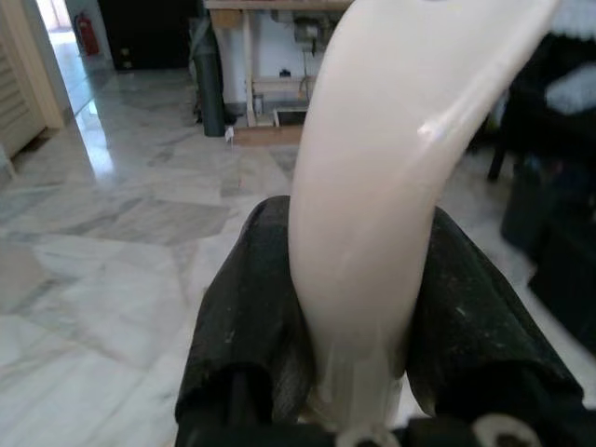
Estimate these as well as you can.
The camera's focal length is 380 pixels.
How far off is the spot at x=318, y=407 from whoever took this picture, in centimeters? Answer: 7.1
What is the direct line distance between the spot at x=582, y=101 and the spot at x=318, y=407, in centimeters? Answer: 158.9
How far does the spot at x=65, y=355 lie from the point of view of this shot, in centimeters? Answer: 95.3
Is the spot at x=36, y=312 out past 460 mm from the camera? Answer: Yes.
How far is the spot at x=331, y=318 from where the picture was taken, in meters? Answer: 0.061
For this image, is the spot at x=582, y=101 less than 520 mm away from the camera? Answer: No.
